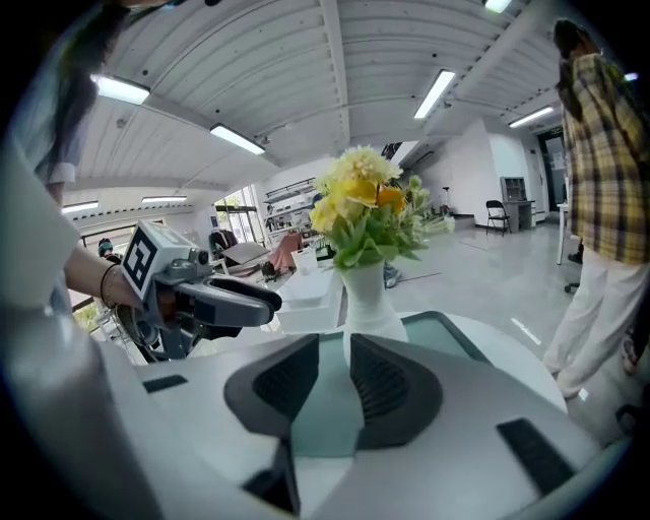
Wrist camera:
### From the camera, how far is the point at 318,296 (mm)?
That's 1111 millimeters.

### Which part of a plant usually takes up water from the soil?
The roots usually take up water from the soil.

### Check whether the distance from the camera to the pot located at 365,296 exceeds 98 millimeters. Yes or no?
yes

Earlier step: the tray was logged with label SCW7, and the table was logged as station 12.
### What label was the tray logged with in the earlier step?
The tray was logged with label SCW7.

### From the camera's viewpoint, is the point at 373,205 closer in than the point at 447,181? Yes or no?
yes

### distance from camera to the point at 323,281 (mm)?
1338 millimeters.

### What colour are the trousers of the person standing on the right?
The person's trousers are white.

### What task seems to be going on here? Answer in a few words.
Handling a vase of flowers with grippers

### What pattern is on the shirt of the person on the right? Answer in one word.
Plaid

